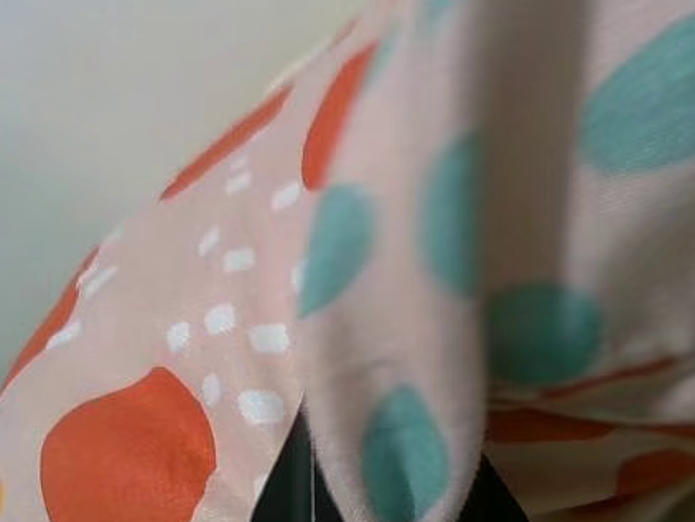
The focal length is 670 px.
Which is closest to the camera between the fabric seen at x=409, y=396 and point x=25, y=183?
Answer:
the fabric seen at x=409, y=396
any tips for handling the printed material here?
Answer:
Pinch it securely by a fold and move slowly so it doesn't slip or snag.
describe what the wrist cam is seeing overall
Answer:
A pale pink cloth with orange, teal and white printed shapes fills most of the view, hanging in folds. Dark gripper tips show at the bottom edge, right up against the cloth. Behind it, at the upper left, is a plain pale grey-white background.
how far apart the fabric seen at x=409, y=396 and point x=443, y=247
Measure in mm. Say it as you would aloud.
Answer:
sixteen millimetres
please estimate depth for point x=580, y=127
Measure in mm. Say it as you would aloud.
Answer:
seventy-two millimetres
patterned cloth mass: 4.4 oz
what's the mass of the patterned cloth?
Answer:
4.4 oz
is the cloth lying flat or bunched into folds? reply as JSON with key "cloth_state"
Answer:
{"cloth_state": "bunched into folds"}
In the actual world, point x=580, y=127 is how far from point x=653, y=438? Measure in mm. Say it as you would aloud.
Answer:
fifty millimetres
